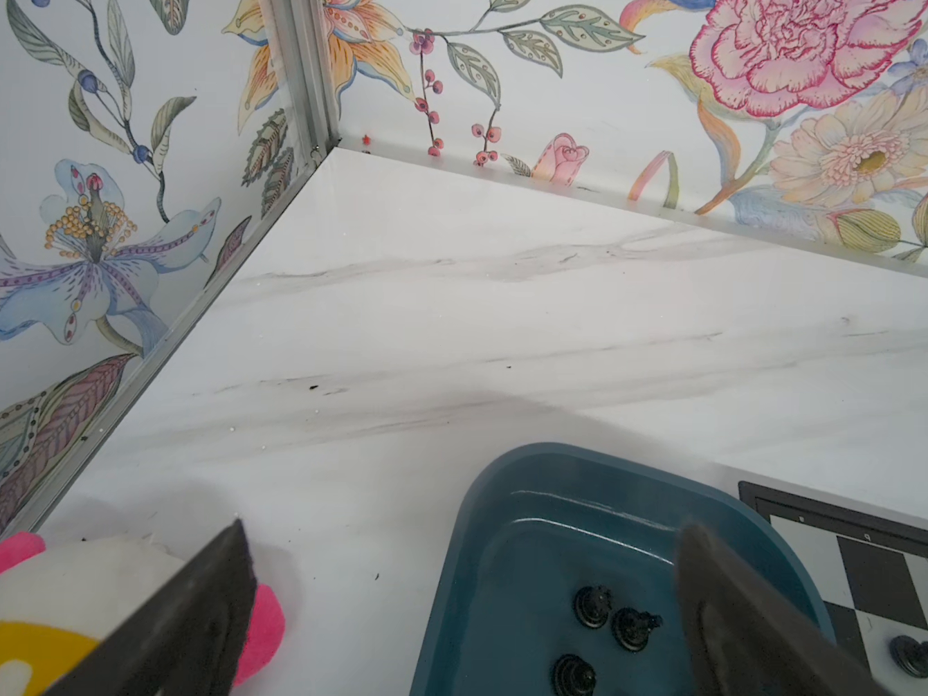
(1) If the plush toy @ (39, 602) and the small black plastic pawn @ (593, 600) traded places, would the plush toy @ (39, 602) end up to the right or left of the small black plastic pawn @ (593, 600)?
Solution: right
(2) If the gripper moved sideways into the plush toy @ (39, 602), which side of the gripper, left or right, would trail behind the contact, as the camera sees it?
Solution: right
